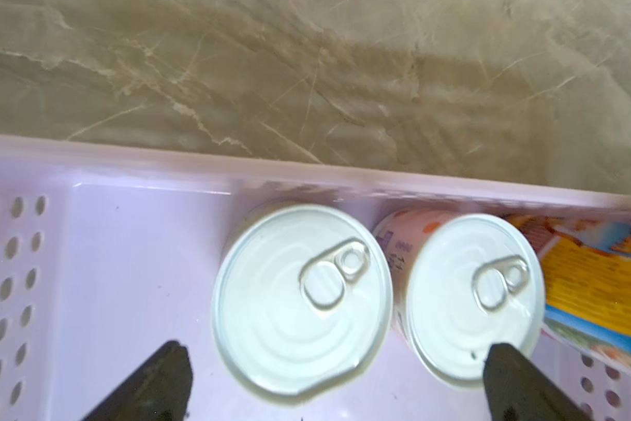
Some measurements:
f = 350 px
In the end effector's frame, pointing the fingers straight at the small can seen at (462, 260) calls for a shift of 6.1 centimetres to the right and 2.2 centimetres down.
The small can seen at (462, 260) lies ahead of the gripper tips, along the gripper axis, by 6.4 centimetres.
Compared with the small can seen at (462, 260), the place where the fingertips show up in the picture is lower.
